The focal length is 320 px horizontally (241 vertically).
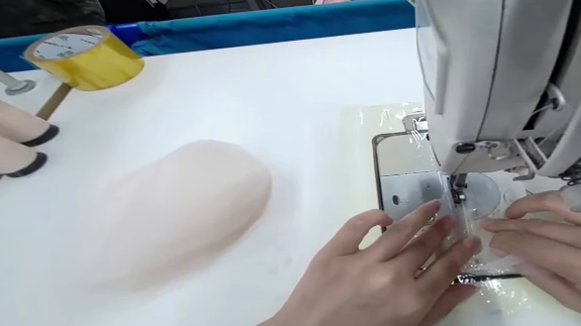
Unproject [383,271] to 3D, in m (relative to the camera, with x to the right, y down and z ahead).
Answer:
(0.051, 0.080, 0.169)

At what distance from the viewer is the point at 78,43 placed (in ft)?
1.704

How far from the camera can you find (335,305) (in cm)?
17.0

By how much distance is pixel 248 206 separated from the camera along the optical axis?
11.27 inches

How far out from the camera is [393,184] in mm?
264

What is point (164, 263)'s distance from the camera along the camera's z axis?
29.2cm

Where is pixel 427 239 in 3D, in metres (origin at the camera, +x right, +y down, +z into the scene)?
(0.092, 0.071, 0.200)

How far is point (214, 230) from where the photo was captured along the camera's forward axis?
28.4 cm

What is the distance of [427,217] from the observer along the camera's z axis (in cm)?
20.5

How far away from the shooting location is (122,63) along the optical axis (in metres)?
0.492

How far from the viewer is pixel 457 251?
0.197 meters

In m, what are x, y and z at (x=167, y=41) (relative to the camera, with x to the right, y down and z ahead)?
(-0.187, -0.265, 0.624)
